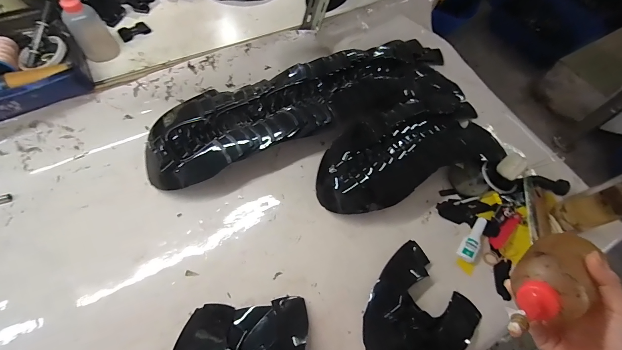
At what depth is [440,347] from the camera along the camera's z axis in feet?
1.591

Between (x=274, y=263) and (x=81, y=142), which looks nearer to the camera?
(x=274, y=263)

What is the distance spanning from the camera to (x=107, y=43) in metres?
0.601

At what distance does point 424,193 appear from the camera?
2.045ft

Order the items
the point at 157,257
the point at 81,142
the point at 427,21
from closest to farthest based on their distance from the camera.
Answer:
the point at 157,257 → the point at 81,142 → the point at 427,21

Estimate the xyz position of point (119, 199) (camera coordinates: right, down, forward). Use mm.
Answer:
(-375, 48, 585)

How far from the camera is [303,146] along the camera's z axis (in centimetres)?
65.8

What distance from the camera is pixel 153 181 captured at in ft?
1.983

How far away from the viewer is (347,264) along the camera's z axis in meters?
0.547

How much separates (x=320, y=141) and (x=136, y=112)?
401 mm

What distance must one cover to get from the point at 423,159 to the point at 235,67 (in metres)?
0.464

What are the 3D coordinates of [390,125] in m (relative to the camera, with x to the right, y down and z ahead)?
(0.165, -0.102, 0.619)

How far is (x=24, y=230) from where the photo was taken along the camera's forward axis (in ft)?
1.771

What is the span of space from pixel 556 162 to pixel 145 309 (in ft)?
2.920

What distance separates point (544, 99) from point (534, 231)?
1.307 meters

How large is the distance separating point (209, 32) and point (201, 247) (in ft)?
1.603

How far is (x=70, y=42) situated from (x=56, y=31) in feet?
0.141

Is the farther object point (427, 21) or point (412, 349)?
point (427, 21)

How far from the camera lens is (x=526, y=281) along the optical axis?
10.51 inches

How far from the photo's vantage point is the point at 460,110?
0.699 meters

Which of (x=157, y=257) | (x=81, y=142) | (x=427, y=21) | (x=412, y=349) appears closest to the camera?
(x=412, y=349)

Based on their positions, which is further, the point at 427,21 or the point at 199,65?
the point at 427,21

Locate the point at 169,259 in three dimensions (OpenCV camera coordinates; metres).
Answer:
(-0.255, 0.152, 0.538)
